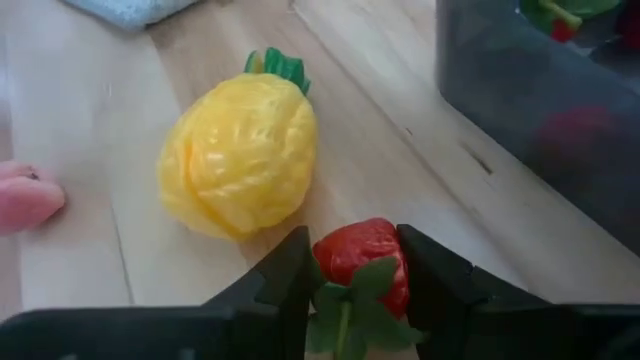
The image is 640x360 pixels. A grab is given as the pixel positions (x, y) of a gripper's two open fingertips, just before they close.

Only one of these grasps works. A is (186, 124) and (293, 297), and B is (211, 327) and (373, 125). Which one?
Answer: A

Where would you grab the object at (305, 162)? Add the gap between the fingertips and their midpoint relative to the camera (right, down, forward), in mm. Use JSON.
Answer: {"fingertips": [[164, 243], [338, 115]], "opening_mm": 79, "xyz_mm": [-24, -2, 120]}

